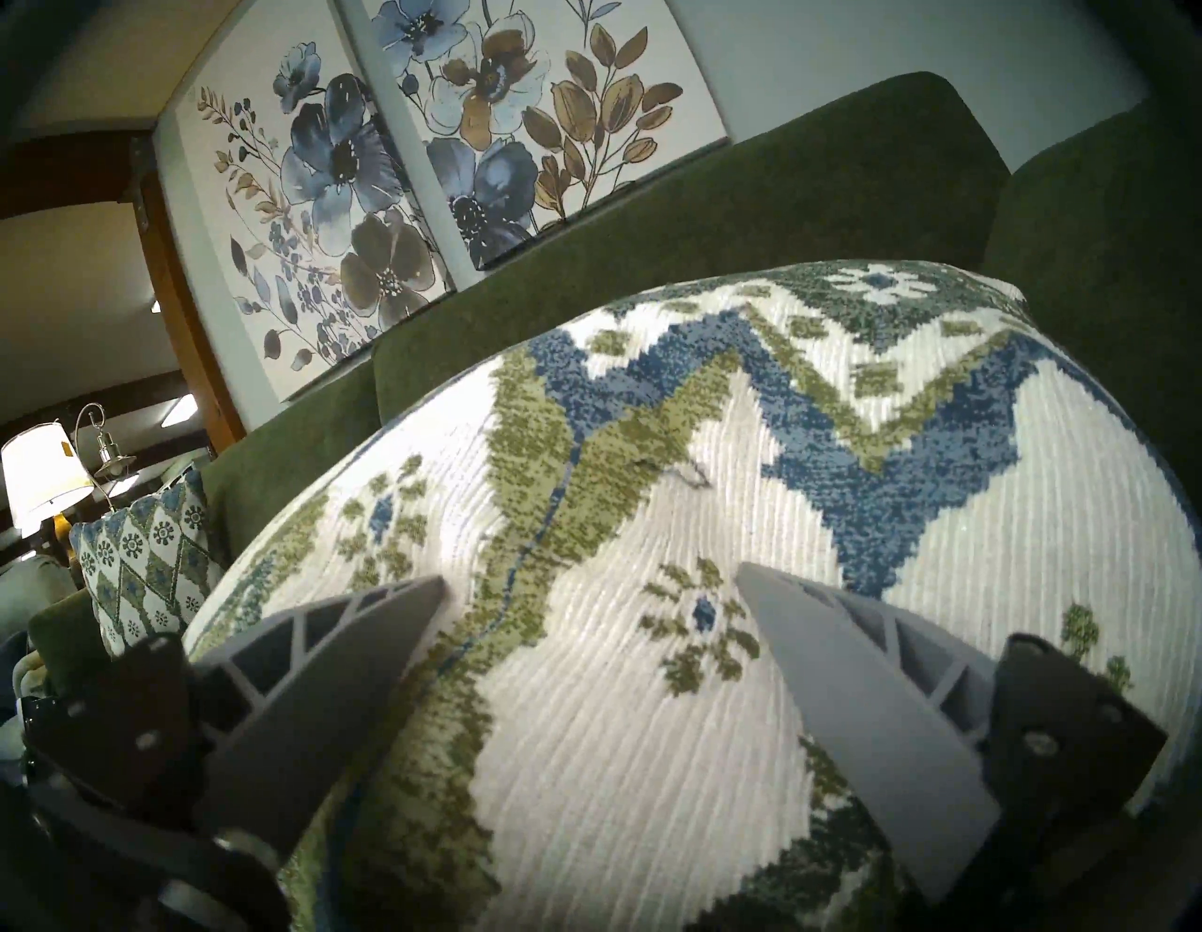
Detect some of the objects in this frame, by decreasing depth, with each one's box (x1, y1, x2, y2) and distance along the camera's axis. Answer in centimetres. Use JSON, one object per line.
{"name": "floral canvas painting", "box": [177, 0, 450, 398], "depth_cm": 116.0}
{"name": "floral canvas painting", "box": [363, 0, 725, 269], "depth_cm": 87.9}

